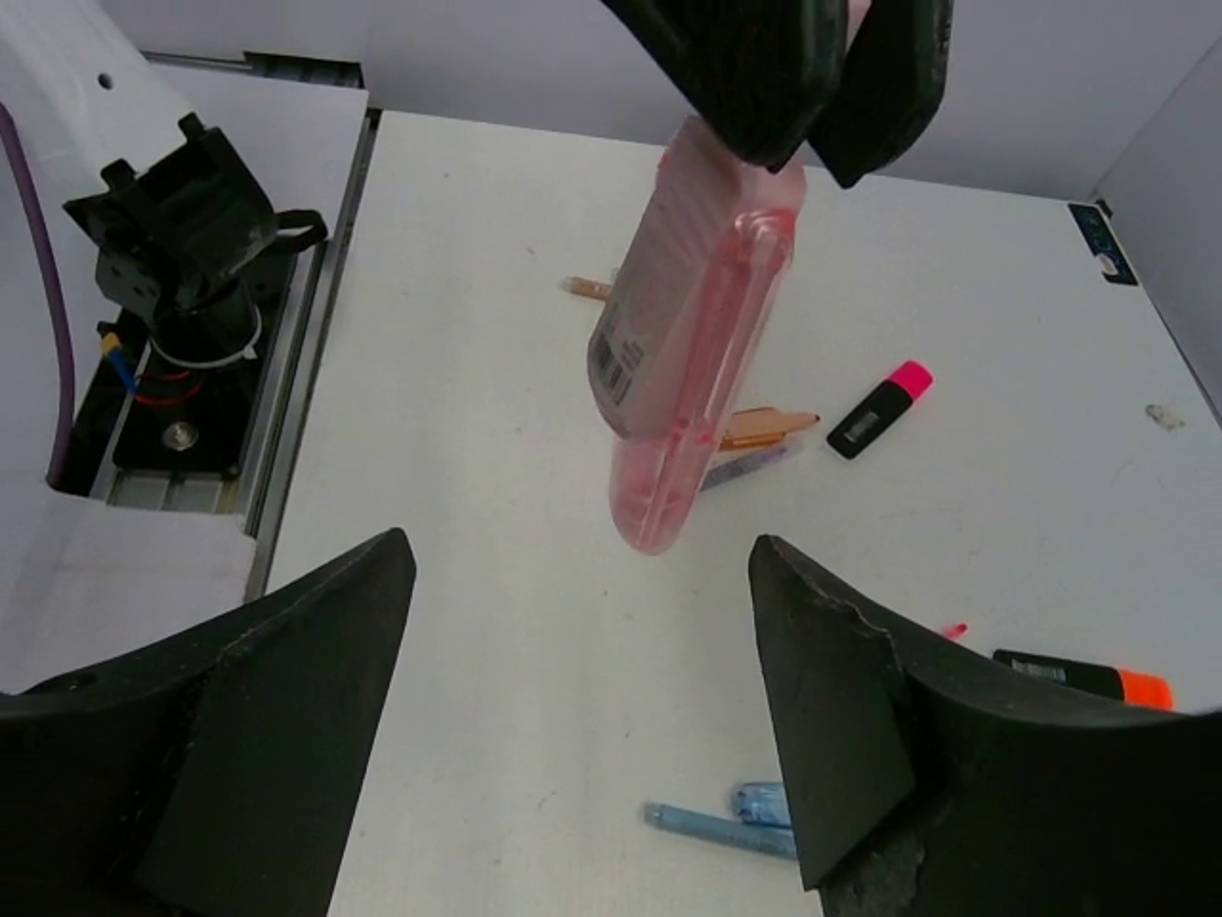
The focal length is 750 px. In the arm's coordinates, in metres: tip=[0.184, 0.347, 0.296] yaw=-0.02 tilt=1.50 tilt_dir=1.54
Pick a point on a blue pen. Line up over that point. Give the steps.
Blue pen: at (701, 826)
Where the gripper would land: (580, 552)
Error right in the image ≈ 0.101 m
Error up in the image ≈ -0.005 m
Image right, in the arm's axes = (cos(yaw), sin(yaw)) = (cos(-0.02), sin(-0.02)) = (1.000, -0.020)
Image up, in the arm's axes = (-sin(yaw), cos(yaw)) = (0.020, 1.000)
Move = error right × image right + error up × image up = 0.101 × (1.000, -0.020) + (-0.005) × (0.020, 1.000) = (0.101, -0.007) m
Target = tip + move = (0.184, 0.347) + (0.101, -0.007) = (0.285, 0.340) m
Distance to move = √(0.101² + (-0.007)²) = 0.101 m
Lined up already (within 0.02 m)? 0.101 ≥ 0.02, so no
